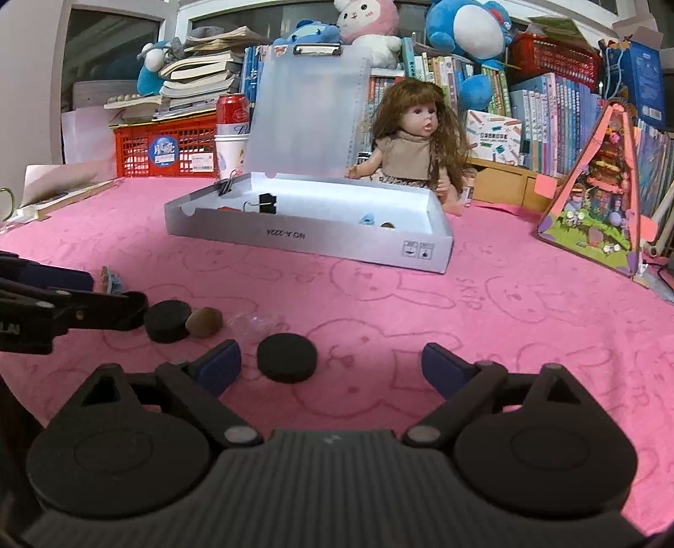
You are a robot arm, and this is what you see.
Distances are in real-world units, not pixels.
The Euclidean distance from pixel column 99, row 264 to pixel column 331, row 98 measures 0.481 m.
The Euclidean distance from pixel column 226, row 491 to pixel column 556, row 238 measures 0.492 m.
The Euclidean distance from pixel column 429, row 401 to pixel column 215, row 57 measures 0.702 m.
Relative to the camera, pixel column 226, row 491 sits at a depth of 0.039 m.
